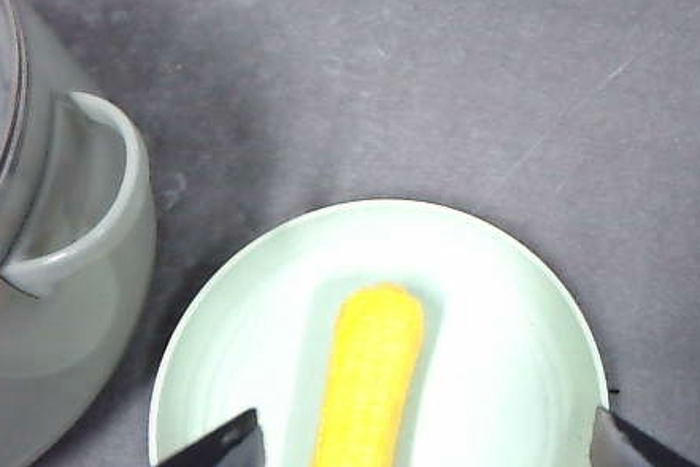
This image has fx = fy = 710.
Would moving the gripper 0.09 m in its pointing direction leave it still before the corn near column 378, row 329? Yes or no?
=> Yes.
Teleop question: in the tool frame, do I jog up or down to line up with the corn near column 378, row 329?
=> Down.
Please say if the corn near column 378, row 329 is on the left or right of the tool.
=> left
